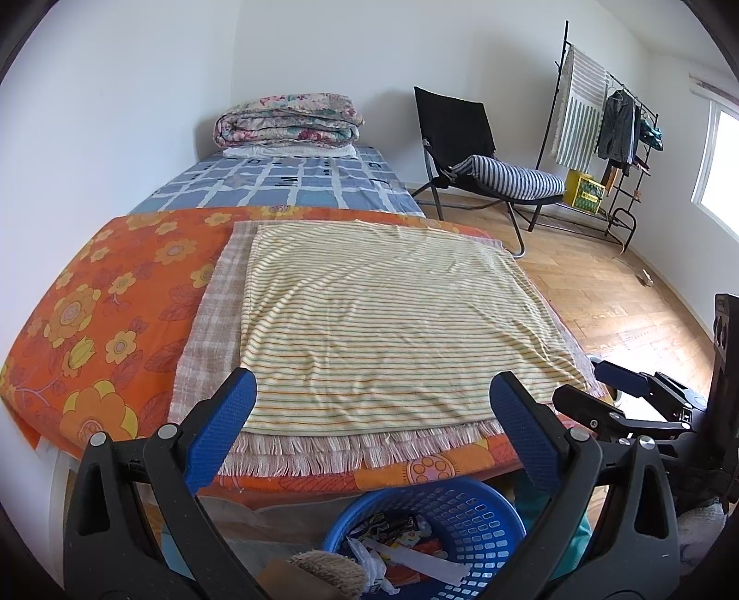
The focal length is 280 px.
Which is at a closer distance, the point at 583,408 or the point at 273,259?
the point at 583,408

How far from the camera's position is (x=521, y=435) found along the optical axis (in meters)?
0.08

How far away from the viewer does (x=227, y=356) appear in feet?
1.03

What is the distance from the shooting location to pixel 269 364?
0.32 metres

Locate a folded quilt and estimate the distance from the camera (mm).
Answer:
(287,120), 1157 mm

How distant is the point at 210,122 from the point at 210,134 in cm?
7.7

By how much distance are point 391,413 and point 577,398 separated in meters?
0.21

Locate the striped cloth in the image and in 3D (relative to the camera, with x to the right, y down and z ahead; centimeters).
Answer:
[384, 324], at (1.9, 4.7, 40.5)

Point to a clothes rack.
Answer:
(545,137)

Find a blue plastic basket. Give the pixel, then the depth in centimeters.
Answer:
(467, 512), 30.8 centimeters

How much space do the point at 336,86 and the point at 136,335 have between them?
1.82 m

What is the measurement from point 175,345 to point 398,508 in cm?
44.4

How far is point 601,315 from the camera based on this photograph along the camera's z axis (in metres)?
1.09

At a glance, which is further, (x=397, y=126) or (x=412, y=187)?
(x=412, y=187)

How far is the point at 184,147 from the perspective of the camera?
100.4cm

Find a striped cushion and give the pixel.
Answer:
[512,180]

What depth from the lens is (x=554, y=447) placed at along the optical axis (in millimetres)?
60

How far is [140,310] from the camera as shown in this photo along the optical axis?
35.7cm

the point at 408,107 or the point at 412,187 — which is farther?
the point at 412,187

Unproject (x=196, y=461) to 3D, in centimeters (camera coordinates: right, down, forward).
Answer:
(-5.1, 5.0, 6.0)

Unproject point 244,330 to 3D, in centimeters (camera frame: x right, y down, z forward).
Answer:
(-16.7, 5.2, 34.8)

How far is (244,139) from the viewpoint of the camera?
1145 millimetres

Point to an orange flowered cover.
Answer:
[100, 304]
